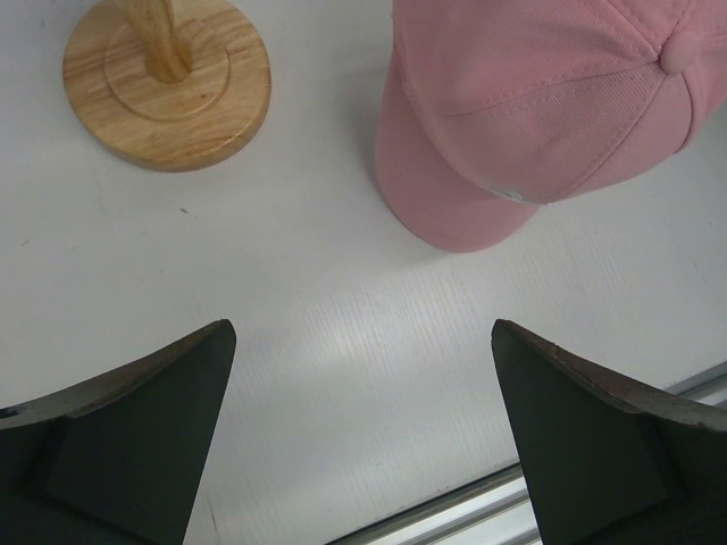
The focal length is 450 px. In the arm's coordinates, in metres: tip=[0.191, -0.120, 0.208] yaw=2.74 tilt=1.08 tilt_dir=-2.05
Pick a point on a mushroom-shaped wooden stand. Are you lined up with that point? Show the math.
Mushroom-shaped wooden stand: pixel (168, 86)
Where the gripper would land if it went straight down: (329, 351)
Gap right in the picture ~ -0.126 m
Gap up in the picture ~ 0.195 m
Picture right, in the arm's axes = (cos(yaw), sin(yaw)) = (cos(2.74), sin(2.74)) = (-0.920, 0.391)
Picture up, in the arm's axes = (-sin(yaw), cos(yaw)) = (-0.391, -0.920)
Move = gap right * picture right + gap up * picture up = -0.126 * (-0.920, 0.391) + 0.195 * (-0.391, -0.920) = (0.040, -0.229) m
Goal = tip + move = (0.191, -0.120) + (0.040, -0.229) = (0.231, -0.349) m
Distance to move = sqrt(0.040**2 + (-0.229)**2) = 0.232 m
Lined up (within 0.02 m)? 0.232 >= 0.02, so no
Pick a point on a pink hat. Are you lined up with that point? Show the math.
Pink hat: pixel (534, 103)
Where the gripper would land if it went straight down: (329, 351)
Gap right in the picture ~ 0.077 m
Gap up in the picture ~ 0.099 m
Picture right, in the arm's axes = (cos(yaw), sin(yaw)) = (cos(2.74), sin(2.74)) = (-0.920, 0.391)
Picture up, in the arm's axes = (-sin(yaw), cos(yaw)) = (-0.391, -0.920)
Move = gap right * picture right + gap up * picture up = 0.077 * (-0.920, 0.391) + 0.099 * (-0.391, -0.920) = (-0.110, -0.061) m
Goal = tip + move = (0.191, -0.120) + (-0.110, -0.061) = (0.081, -0.181) m
Distance to move = sqrt((-0.110)**2 + (-0.061)**2) = 0.126 m
Lined up (within 0.02 m)? 0.126 >= 0.02, so no
